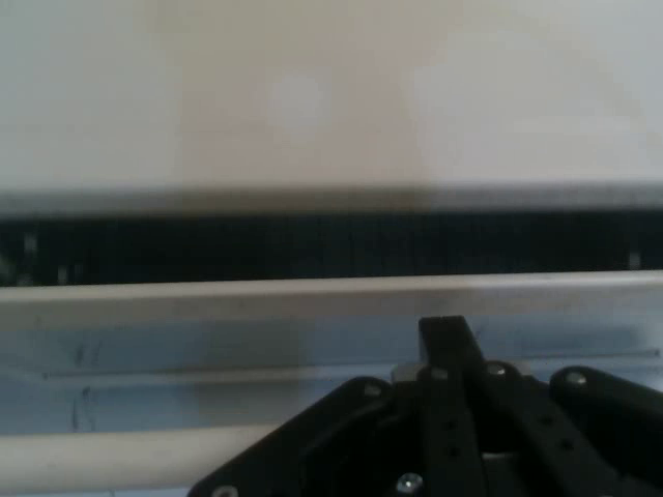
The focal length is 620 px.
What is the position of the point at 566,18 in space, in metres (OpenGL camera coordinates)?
(0.079, 0.077, -0.213)

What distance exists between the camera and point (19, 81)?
0.20 m

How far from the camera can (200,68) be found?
20.0 cm

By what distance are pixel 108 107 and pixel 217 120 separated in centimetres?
3.3

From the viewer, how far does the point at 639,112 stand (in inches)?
7.93

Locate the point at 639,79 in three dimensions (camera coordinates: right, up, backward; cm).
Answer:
(10.0, 5.5, -20.6)

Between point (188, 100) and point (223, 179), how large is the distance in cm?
2.9

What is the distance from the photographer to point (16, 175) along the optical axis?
7.28 inches

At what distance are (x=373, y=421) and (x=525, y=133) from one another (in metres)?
0.11

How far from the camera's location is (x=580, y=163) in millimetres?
195

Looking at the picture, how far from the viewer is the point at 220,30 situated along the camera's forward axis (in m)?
0.21

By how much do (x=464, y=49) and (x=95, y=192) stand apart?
0.12m

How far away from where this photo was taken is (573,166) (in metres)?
0.19

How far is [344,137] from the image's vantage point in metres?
0.19

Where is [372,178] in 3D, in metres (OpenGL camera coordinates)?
(0.012, 0.021, -0.190)

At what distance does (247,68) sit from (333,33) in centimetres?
3.1

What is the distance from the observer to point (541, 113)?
0.20 m

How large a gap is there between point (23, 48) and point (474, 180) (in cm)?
14.7
